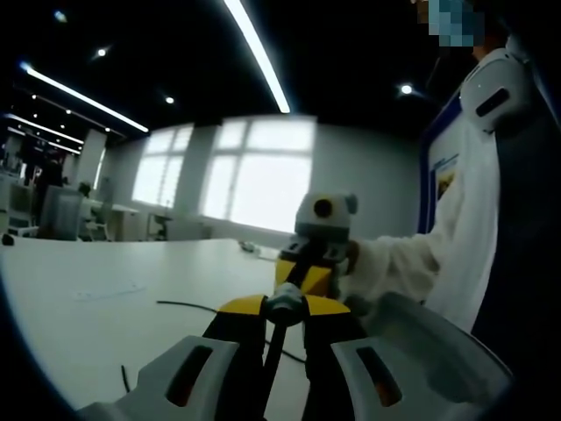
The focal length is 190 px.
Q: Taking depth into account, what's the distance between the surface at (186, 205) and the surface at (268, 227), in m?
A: 1.472 metres
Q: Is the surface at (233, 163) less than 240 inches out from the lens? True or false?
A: true
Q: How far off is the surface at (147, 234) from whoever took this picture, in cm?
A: 255.5 centimetres
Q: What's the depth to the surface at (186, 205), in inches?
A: 109.1 inches
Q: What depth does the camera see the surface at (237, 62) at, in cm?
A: 170.4 centimetres
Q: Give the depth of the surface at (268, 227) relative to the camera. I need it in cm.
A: 245.2 centimetres
